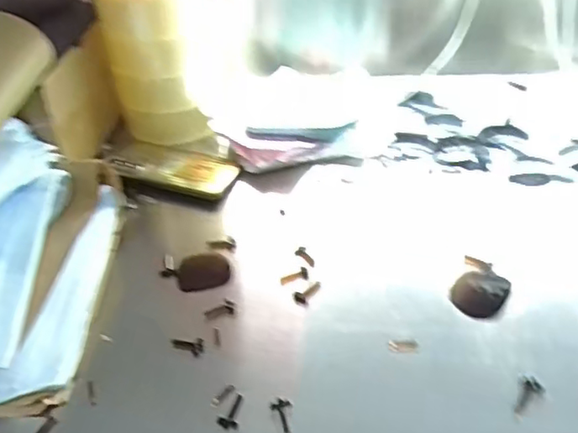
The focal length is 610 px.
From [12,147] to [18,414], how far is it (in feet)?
0.788

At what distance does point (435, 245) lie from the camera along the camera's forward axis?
0.594 metres

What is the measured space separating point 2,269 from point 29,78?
0.207 m

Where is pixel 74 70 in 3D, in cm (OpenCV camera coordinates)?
(-24.1, -16.5, 68.0)

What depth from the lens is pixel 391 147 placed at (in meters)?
0.721

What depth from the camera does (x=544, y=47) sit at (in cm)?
85.5

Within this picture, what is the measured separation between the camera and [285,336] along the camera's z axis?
51.5cm

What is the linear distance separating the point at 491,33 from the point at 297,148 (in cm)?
41.3

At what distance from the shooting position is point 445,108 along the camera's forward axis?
2.573ft

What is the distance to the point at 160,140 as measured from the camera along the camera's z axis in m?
0.787

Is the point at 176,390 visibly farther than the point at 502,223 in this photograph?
No

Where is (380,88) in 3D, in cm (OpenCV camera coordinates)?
(12.0, -16.9, 81.8)

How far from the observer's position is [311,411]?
462 millimetres

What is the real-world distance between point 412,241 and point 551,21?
43.4 cm

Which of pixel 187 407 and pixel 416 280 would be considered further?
pixel 416 280

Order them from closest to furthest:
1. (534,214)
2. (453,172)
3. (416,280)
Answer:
(416,280), (534,214), (453,172)

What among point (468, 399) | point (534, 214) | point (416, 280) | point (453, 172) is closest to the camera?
point (468, 399)

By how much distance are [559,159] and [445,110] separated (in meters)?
0.159

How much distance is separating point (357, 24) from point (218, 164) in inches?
14.03

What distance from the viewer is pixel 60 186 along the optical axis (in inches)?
23.39

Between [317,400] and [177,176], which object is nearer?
[317,400]

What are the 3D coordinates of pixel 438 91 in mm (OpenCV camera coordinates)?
(195, -163, 816)

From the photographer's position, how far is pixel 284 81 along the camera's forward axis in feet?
2.648
